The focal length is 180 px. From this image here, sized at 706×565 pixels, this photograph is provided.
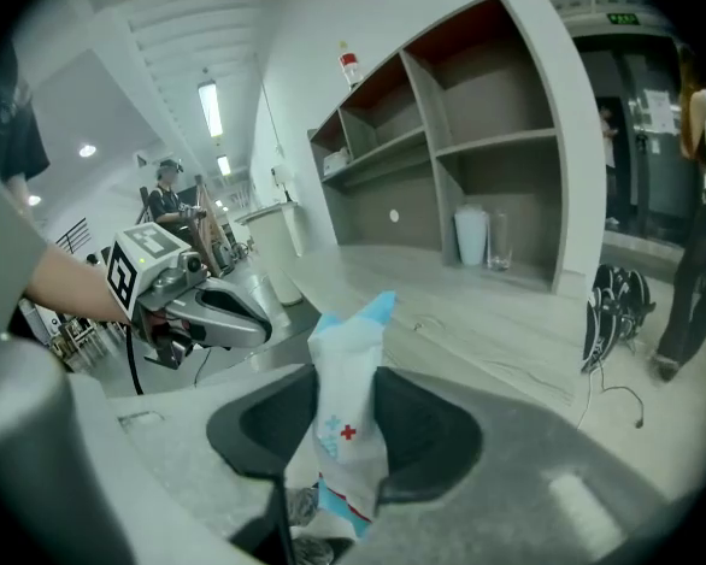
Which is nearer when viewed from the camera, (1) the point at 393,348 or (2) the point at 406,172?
(1) the point at 393,348

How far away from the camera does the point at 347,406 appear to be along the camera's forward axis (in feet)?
0.293

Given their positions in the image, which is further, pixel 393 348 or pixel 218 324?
pixel 393 348

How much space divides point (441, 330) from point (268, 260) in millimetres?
1300

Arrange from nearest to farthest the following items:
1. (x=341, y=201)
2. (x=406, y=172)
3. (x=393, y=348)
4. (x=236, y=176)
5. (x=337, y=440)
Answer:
(x=337, y=440), (x=393, y=348), (x=406, y=172), (x=341, y=201), (x=236, y=176)

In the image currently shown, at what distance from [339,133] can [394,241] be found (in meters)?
0.554

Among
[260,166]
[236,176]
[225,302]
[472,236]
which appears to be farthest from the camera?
[236,176]

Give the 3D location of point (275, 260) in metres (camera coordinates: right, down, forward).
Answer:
(-0.578, -0.160, 1.277)

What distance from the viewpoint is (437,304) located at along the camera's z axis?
32.0 centimetres

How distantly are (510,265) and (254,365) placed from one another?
3.988 feet

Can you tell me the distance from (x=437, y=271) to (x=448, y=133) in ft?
1.163

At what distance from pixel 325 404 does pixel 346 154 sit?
87.1 cm

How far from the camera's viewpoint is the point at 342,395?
91 millimetres

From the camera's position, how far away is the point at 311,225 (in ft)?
4.841

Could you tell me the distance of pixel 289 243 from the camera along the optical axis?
4.347 ft

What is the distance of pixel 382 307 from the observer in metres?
0.098

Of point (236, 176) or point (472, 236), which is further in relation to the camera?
point (236, 176)

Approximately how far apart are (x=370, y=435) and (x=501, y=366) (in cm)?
19.4

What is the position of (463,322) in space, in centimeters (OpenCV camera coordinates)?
(17.6, 6.4, 26.3)

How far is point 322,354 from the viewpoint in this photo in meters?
0.096

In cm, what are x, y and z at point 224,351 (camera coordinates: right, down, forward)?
(-82.3, 45.0, 98.5)

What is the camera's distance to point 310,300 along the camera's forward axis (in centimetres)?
45.4

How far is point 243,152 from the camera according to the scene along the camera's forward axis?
2.894 m
